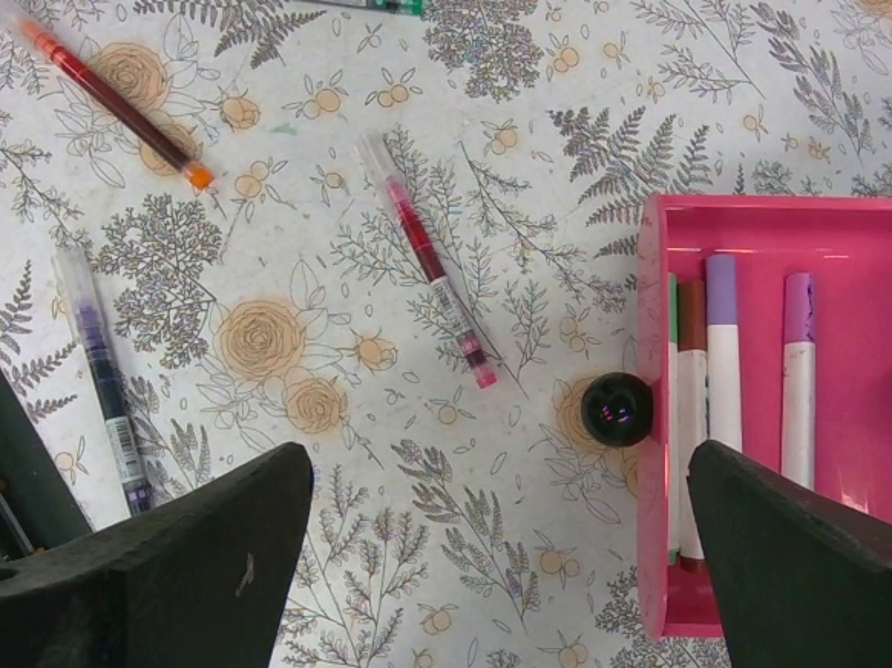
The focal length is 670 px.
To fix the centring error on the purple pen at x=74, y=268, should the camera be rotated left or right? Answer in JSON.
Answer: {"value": "left"}
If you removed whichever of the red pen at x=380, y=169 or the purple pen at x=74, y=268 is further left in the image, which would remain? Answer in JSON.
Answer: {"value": "the red pen"}
